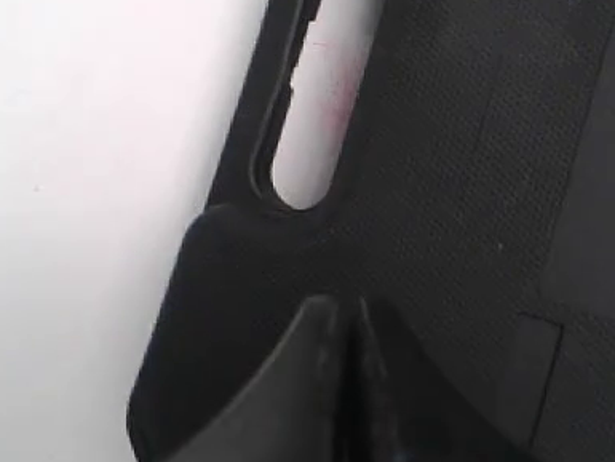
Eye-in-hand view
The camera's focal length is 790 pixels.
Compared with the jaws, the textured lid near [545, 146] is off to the right.
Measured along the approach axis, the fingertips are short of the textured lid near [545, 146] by 10.9 cm.
